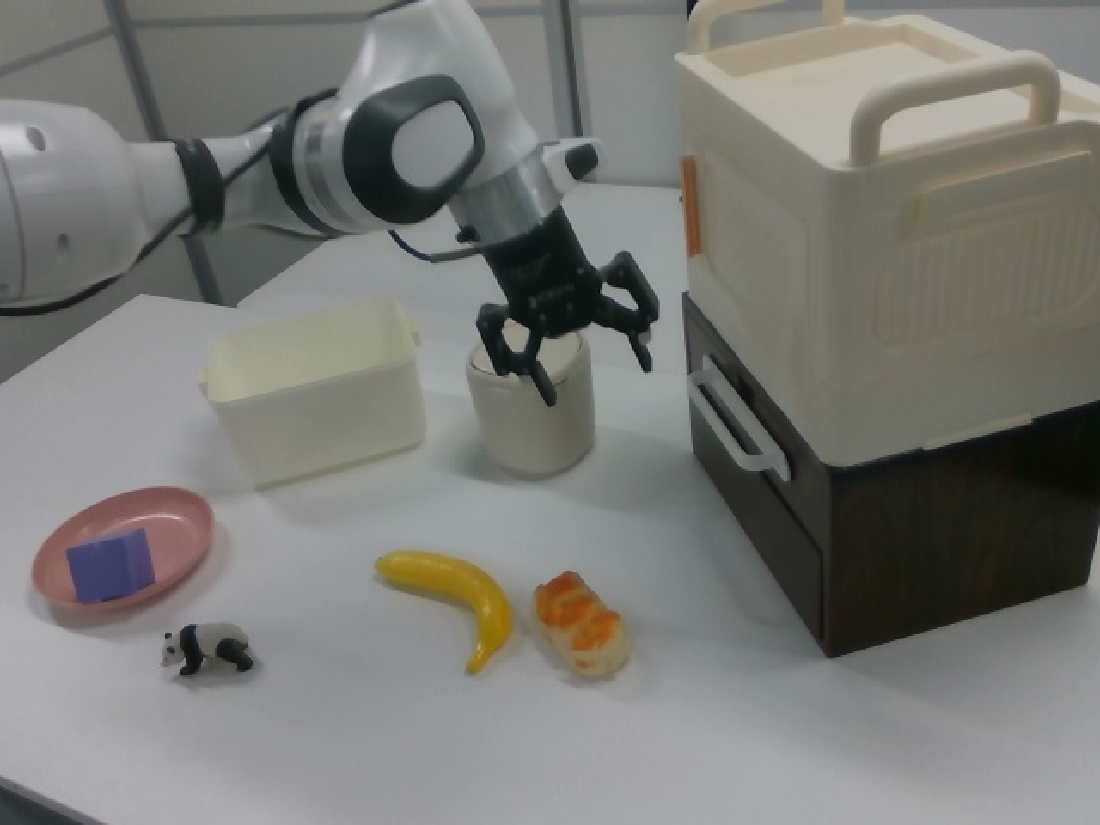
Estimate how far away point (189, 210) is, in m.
0.714
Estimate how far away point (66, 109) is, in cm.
56.9
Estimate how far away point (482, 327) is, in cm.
87.5
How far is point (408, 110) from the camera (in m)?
0.690
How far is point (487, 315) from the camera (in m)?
0.875
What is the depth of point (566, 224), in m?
0.823
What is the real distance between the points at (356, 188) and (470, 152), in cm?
8.6
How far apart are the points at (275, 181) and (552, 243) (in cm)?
21.1
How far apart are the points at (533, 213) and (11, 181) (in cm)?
36.8
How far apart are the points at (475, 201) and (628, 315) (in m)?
0.174
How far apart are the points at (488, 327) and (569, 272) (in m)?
0.092
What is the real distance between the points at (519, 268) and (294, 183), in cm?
18.3
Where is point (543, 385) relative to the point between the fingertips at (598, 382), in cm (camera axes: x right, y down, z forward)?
-4.8, 0.3, -0.5
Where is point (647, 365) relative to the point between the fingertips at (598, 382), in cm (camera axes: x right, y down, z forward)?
3.9, -1.4, -2.7
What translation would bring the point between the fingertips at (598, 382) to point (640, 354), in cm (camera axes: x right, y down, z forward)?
3.3, -2.2, -3.2
